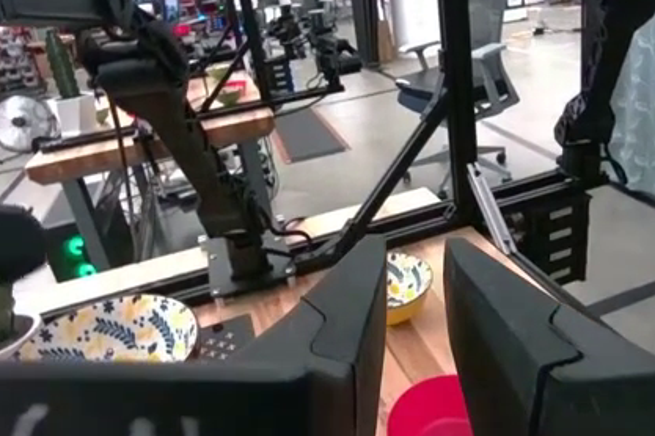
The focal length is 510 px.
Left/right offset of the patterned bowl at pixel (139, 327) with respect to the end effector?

18.5 centimetres to the left.

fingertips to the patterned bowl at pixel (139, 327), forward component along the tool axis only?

21.2 centimetres.

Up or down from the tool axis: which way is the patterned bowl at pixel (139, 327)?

Down.

